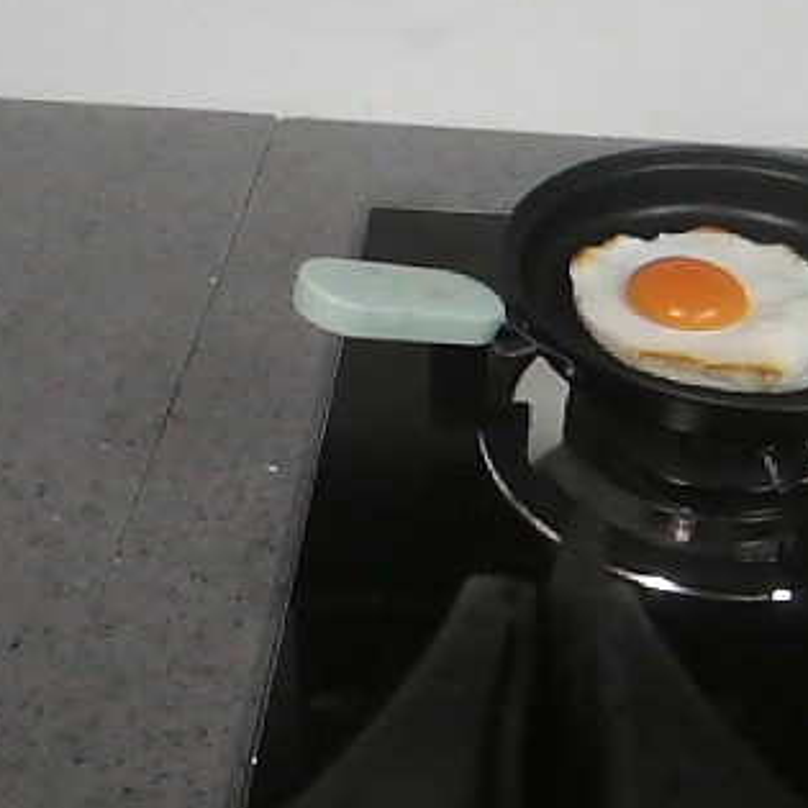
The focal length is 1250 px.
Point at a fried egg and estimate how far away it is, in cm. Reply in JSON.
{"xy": [706, 309], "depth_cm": 42.7}
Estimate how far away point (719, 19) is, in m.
0.671
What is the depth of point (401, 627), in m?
0.405
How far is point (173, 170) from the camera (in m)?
0.643
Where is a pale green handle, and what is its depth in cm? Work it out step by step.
Pixel: (360, 298)
Opposite edges: (293, 293), (503, 310)
Apparent size = sqrt((503 - 293)^2 + (310 - 293)^2) = 211 px
Actual size: about 6.3 cm
Depth = focal length * actual size / apparent size = 1250 * 6.3 / 211 = 37.3 cm
